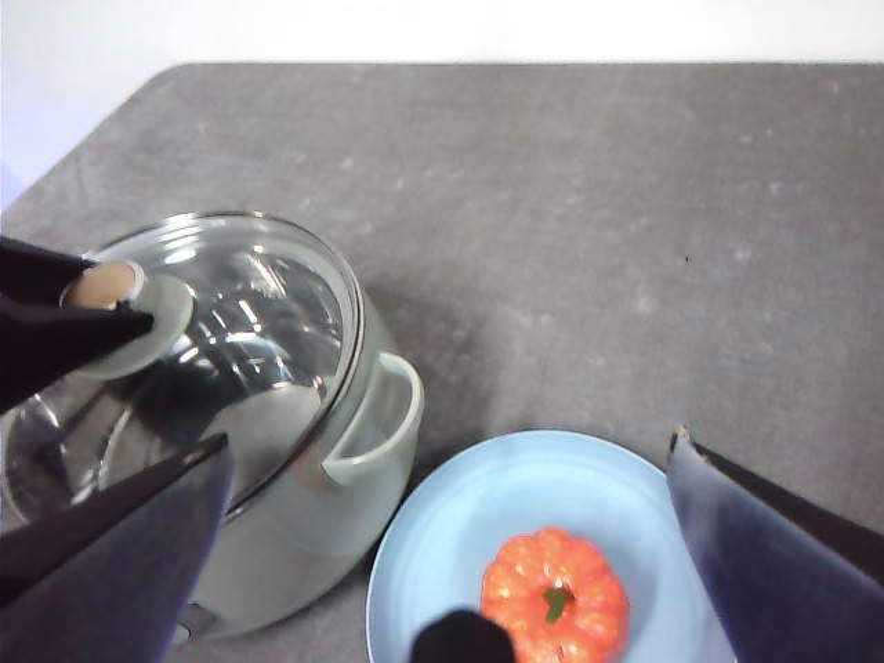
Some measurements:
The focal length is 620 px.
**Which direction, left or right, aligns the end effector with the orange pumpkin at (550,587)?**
Right, judging by the image.

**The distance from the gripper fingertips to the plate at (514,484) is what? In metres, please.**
The plate at (514,484) is 0.280 metres away.

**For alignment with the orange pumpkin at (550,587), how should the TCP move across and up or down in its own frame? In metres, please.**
Move 0.048 metres to the right and 0.157 metres down.

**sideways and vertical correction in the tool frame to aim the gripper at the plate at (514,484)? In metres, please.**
To center the plate at (514,484) on the tool axis, the gripper moves 0.040 metres to the right and 0.165 metres down.

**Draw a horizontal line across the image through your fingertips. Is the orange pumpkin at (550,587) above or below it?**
The orange pumpkin at (550,587) appears below the fingertips in the image.

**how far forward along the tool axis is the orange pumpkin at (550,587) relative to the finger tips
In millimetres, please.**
Estimated 125 millimetres.

